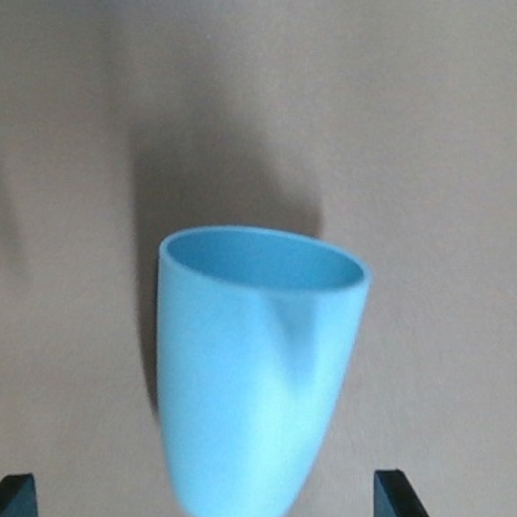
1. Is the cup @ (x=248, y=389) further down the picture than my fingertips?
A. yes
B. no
B
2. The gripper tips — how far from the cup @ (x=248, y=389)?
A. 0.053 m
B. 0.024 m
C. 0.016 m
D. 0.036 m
D
